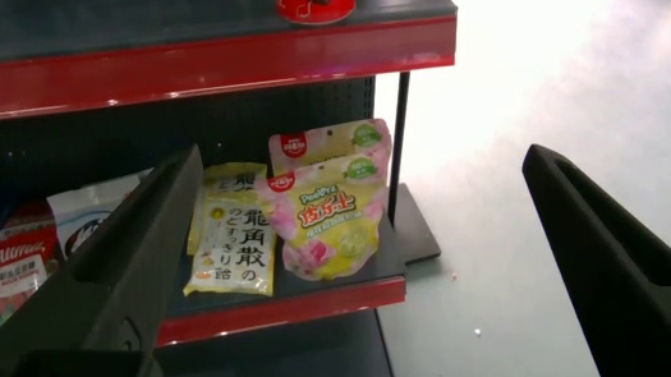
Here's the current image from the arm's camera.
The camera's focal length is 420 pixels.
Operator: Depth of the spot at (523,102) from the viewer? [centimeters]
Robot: Estimated at 182.9 centimeters.
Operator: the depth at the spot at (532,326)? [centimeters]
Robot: The camera is 119.6 centimeters from the spot at (532,326).
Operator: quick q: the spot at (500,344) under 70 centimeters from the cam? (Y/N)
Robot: N
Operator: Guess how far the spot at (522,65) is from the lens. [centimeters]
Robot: It's 200.1 centimeters away.
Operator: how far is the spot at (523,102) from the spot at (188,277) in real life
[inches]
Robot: 65.4 inches
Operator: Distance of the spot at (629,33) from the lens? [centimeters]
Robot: 220.1 centimeters.
